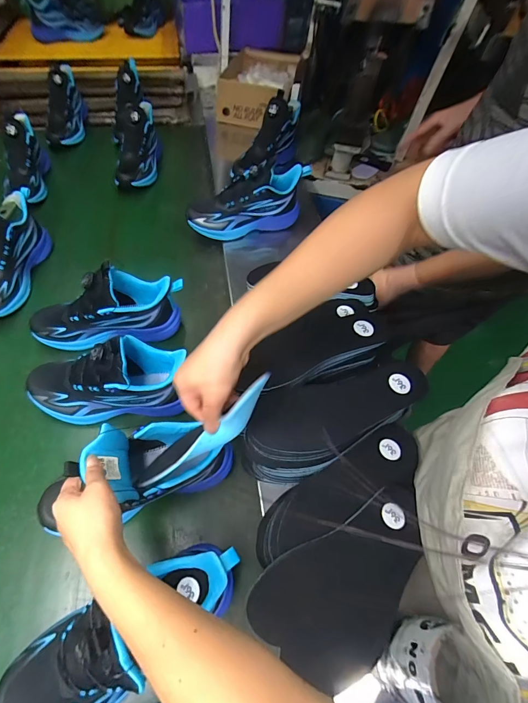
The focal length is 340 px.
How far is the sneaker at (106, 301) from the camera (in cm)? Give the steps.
Edge pixels: (29, 327), (179, 309)
True size across the view ≈ 26.0 cm
Apparent size = √((179 − 29)² + (327 − 309)²) = 151 px
Depth = focal length × true size / apparent size = 340 × 26.0 / 151 = 58.5 cm
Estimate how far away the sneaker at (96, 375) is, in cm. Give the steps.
Edge pixels: (27, 377), (184, 359)
True size across the view ≈ 23.8 cm
Apparent size = √((184 − 27)² + (377 − 359)²) = 158 px
Depth = focal length × true size / apparent size = 340 × 23.8 / 158 = 51.2 cm
